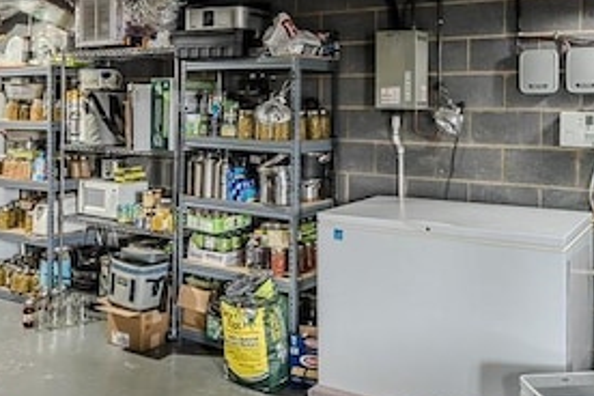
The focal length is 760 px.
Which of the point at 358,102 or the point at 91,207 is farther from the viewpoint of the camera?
the point at 91,207

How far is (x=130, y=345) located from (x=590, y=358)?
2836 mm

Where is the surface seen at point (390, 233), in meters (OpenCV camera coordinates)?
(0.45, 0.18, 3.65)

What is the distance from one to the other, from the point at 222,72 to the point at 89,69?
1278 mm

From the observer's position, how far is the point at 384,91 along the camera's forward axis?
4.26 metres

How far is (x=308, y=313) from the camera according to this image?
4.69 meters

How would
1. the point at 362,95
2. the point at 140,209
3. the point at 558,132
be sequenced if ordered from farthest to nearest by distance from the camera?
1. the point at 140,209
2. the point at 362,95
3. the point at 558,132

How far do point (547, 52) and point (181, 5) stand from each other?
94.0 inches

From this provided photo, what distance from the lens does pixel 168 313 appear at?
16.9 feet

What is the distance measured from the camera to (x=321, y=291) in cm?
393

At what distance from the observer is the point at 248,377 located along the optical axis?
421 cm

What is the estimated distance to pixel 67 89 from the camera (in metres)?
6.08

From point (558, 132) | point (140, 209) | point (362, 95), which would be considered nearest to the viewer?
point (558, 132)

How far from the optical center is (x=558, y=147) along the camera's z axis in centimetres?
389

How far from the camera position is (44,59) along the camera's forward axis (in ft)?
19.9

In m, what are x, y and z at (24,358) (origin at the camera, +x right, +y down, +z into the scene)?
(-1.69, 1.00, 4.74)

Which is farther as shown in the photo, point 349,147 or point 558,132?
point 349,147

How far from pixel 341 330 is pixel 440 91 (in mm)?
1438

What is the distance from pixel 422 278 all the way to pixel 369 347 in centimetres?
48

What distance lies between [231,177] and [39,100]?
2213mm

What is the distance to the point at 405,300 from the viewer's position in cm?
359

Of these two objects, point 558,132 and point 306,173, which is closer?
point 558,132

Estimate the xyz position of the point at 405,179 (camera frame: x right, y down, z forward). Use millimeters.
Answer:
(628, -95, 4419)
